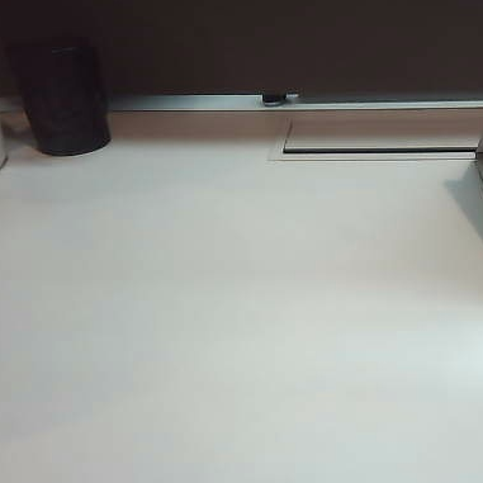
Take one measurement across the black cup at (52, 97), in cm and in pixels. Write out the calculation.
Physical size ≈ 7.3 cm
Endpoints: (24, 103), (102, 87)
Size in the image = √((102 - 24)² + (103 - 87)²) = 80 px
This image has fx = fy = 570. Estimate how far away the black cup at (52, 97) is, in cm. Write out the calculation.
Depth = focal length × physical size / size in the image = 570 × 7.3 / 80 = 52.0 cm
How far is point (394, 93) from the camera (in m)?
0.64
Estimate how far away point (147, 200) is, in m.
0.48
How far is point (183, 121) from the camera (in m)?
0.64
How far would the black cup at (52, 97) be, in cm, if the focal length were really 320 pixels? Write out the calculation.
Depth = focal length × physical size / size in the image = 320 × 7.3 / 80 = 29.2 cm
